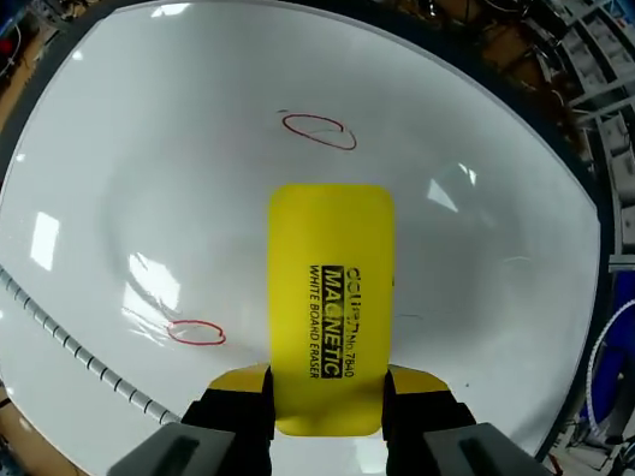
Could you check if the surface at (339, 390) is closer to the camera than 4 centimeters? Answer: No
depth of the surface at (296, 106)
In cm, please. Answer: About 17.1 centimeters.
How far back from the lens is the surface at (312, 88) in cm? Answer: 17.4 centimeters.
